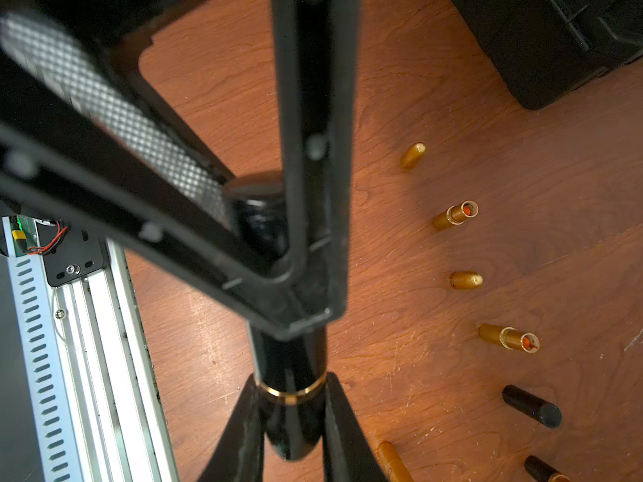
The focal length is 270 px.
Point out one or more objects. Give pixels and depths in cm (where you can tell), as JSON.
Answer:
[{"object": "counter", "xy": [404, 258], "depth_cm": 32.8}, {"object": "black lipstick", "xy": [287, 359]}]

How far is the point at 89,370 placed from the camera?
0.284 m

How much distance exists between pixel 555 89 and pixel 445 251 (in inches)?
8.09

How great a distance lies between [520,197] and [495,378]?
0.650 ft

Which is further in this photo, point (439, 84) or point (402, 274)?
point (439, 84)

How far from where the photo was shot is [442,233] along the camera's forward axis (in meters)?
0.335

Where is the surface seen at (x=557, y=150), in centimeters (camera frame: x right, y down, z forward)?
(28.7, -10.5, 35.9)

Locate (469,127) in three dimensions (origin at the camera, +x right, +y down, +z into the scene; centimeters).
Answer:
(18.5, -13.4, 35.8)

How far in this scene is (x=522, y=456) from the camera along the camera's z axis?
11.96 inches

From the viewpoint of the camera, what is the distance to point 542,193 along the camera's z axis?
350 mm

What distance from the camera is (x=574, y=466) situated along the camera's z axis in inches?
12.04

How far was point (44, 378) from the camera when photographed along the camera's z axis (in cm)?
27.9

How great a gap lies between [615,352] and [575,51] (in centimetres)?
29.4

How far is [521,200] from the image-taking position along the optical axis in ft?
1.138

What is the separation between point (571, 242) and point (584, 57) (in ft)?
0.591

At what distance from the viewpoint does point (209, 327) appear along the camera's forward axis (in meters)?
0.302

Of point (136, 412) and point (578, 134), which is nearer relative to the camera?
point (136, 412)

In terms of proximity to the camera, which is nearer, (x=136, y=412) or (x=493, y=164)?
(x=136, y=412)
